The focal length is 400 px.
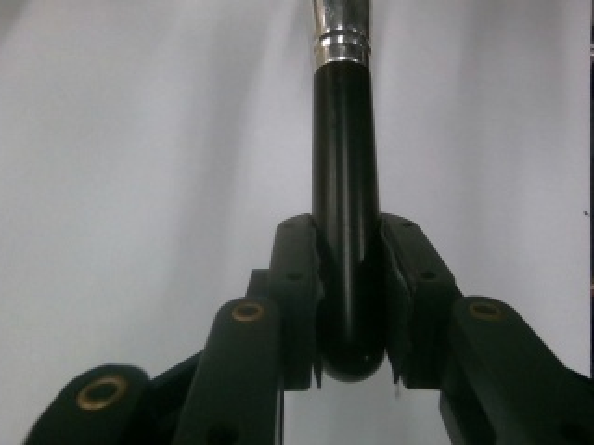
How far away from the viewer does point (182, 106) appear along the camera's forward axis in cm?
18.1

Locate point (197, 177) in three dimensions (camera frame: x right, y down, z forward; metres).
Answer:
(-0.042, -0.019, 0.170)

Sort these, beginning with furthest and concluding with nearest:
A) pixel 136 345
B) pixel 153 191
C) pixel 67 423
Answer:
pixel 153 191, pixel 136 345, pixel 67 423

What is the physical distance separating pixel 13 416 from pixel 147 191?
0.089 meters

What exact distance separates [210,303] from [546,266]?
14.2cm

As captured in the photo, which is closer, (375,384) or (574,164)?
(375,384)

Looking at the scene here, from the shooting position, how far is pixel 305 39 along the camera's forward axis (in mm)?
202

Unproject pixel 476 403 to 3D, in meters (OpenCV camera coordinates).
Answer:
(0.029, 0.029, 0.064)

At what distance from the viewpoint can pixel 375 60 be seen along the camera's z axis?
0.664 ft

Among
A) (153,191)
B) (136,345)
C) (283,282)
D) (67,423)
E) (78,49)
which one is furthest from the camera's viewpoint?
(78,49)

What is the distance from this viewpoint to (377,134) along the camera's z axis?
0.187m

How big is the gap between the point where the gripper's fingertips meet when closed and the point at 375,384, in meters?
0.066

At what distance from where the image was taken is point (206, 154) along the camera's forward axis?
17.4cm

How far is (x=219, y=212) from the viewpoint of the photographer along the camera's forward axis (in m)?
0.165

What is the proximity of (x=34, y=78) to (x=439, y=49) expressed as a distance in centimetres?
19.5

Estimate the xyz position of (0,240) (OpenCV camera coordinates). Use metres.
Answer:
(-0.111, 0.007, 0.152)

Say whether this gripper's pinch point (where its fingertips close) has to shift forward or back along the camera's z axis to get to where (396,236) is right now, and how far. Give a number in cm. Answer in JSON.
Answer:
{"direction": "back", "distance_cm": 2.0}

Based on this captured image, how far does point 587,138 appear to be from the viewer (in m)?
0.198

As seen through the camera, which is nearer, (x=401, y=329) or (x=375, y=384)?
(x=401, y=329)

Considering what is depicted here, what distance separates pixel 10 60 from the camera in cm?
18.0

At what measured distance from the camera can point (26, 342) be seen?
0.141 m

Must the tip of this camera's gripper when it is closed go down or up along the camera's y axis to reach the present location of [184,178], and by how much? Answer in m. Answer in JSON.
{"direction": "up", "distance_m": 0.025}

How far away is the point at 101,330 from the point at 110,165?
0.067 meters

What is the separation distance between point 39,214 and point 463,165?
7.12 inches

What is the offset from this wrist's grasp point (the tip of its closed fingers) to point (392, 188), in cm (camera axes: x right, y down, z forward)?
(2.9, -2.2, 6.5)

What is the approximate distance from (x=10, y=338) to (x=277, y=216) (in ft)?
0.344

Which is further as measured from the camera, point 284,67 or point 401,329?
point 284,67
